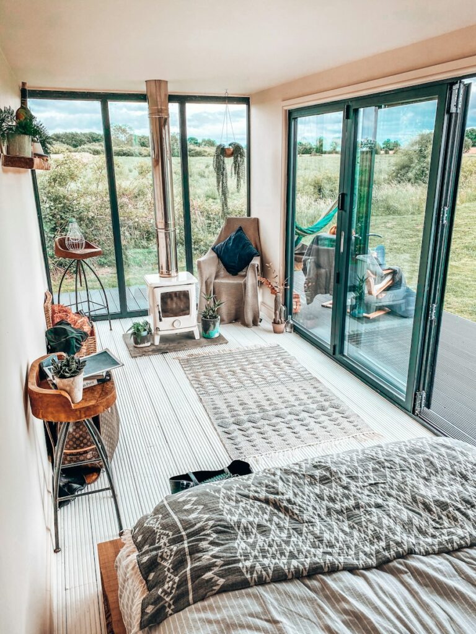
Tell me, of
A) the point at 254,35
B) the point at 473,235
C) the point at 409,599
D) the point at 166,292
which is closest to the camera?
the point at 409,599

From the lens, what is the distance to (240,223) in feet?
17.9

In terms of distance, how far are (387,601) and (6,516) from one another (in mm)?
1051

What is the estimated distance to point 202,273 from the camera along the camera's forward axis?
16.5 feet

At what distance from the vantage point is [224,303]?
204 inches

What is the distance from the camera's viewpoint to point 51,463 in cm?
277

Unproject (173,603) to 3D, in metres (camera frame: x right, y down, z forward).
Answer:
(-0.17, 0.74, 1.26)

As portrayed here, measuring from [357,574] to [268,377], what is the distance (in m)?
2.64

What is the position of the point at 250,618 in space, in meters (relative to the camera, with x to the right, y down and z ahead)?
(0.03, 0.73, 1.19)

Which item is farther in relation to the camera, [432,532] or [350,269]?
[350,269]

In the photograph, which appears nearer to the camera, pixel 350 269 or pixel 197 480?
pixel 197 480

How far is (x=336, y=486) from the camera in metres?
1.66

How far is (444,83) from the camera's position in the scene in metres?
2.70

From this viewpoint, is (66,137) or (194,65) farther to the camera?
(66,137)

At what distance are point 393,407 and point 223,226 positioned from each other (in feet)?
9.31

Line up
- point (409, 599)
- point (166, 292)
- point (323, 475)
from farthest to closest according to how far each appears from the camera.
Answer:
point (166, 292) → point (323, 475) → point (409, 599)

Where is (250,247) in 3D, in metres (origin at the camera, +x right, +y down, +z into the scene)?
(0.13, -0.74, 5.23)

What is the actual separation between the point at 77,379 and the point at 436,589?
1.47m

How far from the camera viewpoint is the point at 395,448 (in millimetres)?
1892

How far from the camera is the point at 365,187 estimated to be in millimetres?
3619

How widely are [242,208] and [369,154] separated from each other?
90.5 inches

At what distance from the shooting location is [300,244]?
4707 millimetres

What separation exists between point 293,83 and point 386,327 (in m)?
2.37
